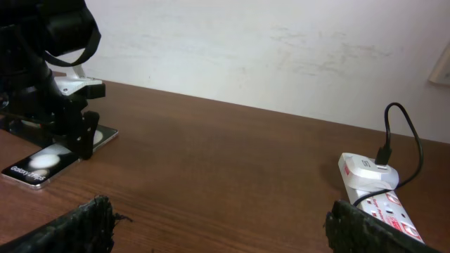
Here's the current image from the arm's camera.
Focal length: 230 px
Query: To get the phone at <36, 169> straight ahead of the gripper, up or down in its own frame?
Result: Down.
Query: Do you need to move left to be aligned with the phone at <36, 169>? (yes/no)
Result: Yes.
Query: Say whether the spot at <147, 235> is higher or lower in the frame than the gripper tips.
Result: Lower.
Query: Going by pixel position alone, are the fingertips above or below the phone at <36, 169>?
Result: Below.
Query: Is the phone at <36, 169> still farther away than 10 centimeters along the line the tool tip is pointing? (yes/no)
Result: Yes.
